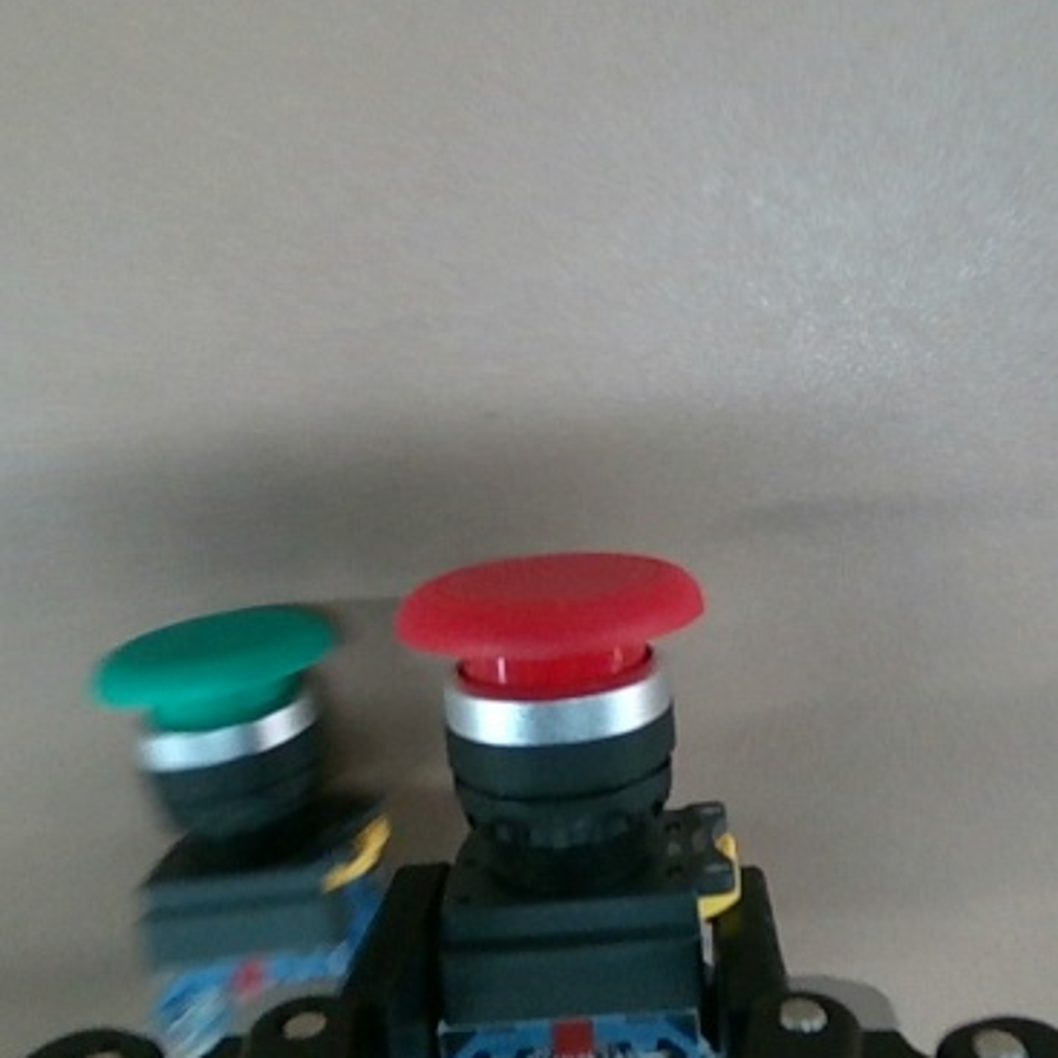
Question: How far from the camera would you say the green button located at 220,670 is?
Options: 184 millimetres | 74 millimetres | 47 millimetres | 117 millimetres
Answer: 184 millimetres

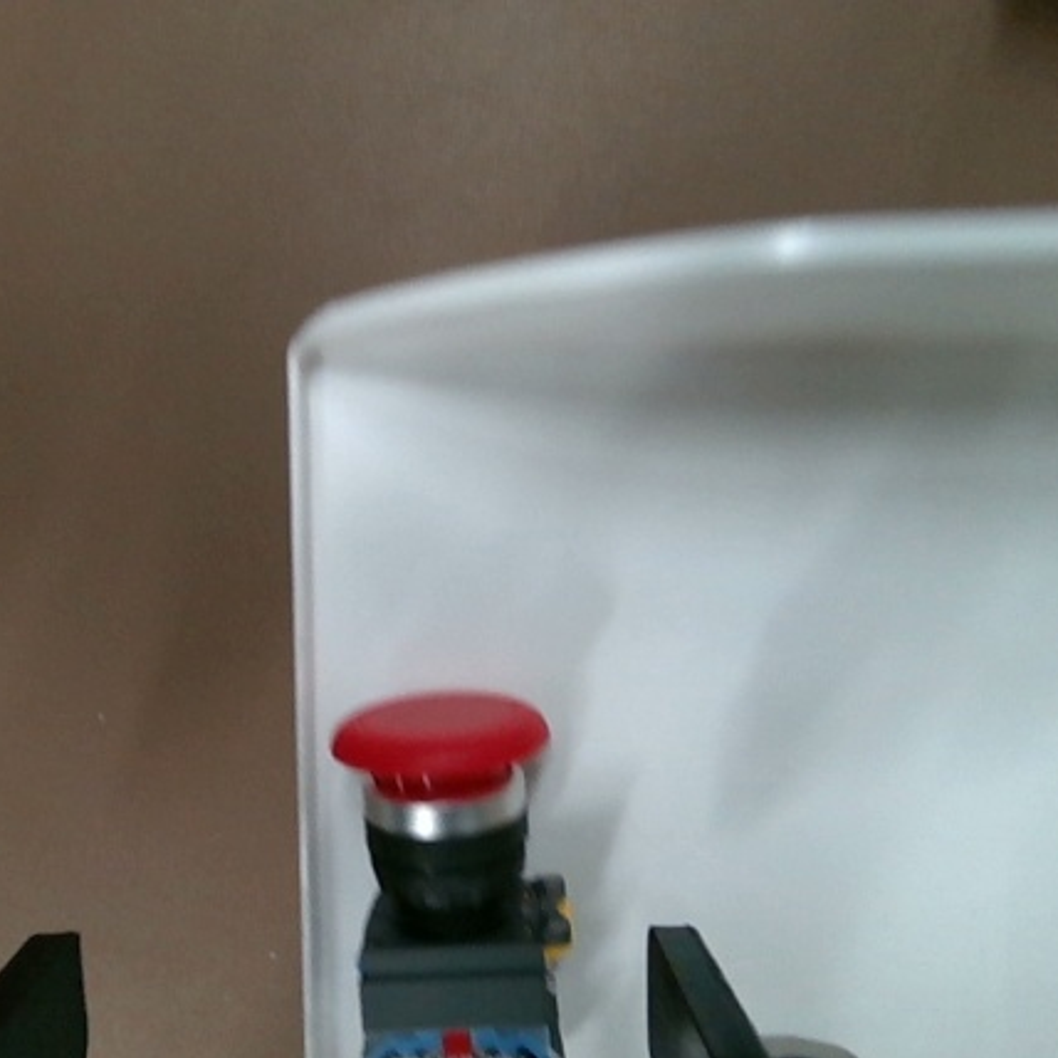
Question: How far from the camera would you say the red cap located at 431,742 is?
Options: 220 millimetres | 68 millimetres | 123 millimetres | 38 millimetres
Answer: 220 millimetres

